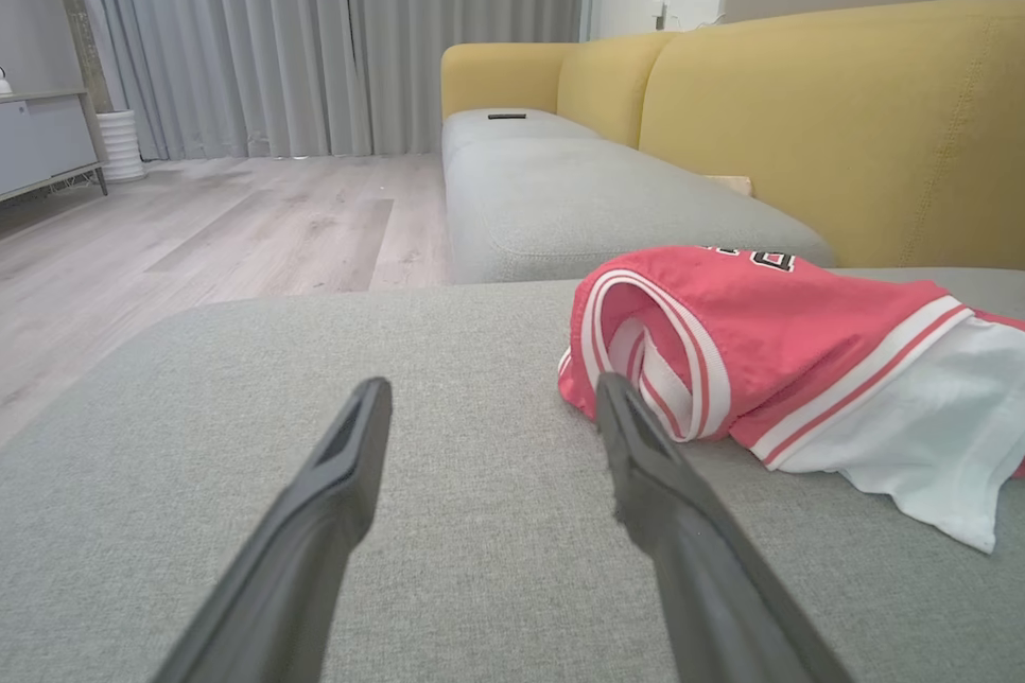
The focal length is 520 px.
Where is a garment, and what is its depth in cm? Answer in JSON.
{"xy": [879, 385], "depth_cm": 24.9}
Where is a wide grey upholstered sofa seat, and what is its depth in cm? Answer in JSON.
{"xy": [562, 199], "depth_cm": 87.8}
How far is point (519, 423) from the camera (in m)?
0.309
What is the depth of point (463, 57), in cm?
270.9
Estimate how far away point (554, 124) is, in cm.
192.8
